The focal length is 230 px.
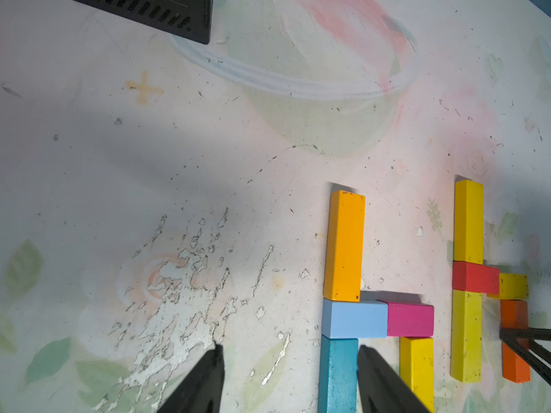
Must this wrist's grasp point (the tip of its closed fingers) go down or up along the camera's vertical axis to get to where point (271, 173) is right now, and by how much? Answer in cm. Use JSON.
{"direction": "up", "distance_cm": 8.0}

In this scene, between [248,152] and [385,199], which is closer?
[248,152]

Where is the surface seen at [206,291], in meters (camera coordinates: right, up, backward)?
(-0.051, -0.060, -0.176)

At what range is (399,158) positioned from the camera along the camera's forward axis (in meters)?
0.24

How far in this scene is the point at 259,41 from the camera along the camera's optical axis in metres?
0.21

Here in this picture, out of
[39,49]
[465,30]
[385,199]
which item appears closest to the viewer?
[39,49]

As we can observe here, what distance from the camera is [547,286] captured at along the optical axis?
305 millimetres

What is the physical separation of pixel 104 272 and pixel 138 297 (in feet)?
0.09

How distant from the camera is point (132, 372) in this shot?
0.16 meters

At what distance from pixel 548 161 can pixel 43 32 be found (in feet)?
1.99

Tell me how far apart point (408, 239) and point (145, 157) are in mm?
252

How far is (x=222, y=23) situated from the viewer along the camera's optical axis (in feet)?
0.66

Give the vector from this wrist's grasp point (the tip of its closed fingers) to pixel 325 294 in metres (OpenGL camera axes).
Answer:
(0.037, -0.018, -0.105)

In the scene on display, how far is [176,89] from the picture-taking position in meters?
0.19

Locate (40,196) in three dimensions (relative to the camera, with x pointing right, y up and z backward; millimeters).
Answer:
(-145, 6, -156)

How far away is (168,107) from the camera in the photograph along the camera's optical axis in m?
0.18

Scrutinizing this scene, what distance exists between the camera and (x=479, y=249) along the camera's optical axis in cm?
24.8

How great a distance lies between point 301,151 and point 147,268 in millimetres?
149

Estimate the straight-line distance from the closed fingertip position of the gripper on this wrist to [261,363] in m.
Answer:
0.11

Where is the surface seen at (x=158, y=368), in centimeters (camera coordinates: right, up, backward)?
(-7.9, -10.4, -16.2)

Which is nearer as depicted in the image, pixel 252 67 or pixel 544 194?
pixel 252 67

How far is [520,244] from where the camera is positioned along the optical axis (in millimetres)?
295

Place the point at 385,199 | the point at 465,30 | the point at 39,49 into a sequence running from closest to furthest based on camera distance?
the point at 39,49, the point at 385,199, the point at 465,30

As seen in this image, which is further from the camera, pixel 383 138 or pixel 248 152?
pixel 383 138

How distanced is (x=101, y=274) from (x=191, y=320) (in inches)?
2.57

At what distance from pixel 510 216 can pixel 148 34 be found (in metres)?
0.45

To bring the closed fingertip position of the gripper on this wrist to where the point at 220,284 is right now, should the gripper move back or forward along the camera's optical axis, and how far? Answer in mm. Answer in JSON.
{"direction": "forward", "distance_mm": 86}
